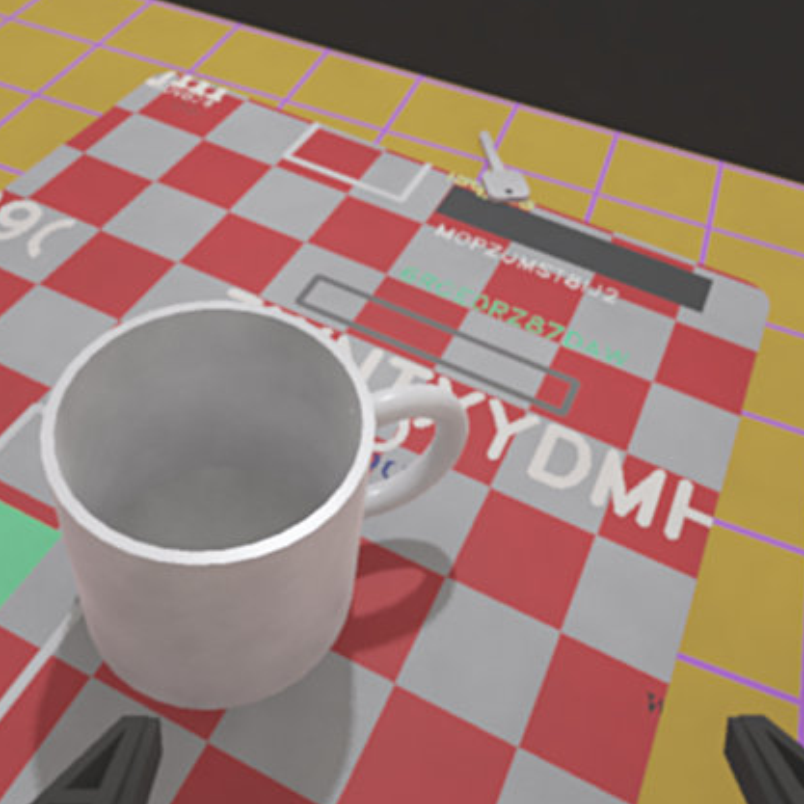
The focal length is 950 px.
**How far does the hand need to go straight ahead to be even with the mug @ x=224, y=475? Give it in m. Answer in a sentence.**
The axial distance from the jaws to the mug @ x=224, y=475 is 0.157 m.

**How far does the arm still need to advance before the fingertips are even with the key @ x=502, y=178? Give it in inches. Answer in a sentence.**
Along where the gripper points, the separation between its tips and the key @ x=502, y=178 is 12.6 in.

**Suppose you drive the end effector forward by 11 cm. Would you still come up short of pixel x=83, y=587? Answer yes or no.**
No

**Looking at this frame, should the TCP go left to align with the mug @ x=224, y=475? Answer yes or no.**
Yes

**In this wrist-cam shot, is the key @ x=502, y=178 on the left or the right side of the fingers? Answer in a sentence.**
In the photo, the key @ x=502, y=178 is found to the right of the gripper.

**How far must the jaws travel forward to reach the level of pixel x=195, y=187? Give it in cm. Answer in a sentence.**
Measured along the approach axis, the fingertips are short of pixel x=195, y=187 by 29.7 cm.

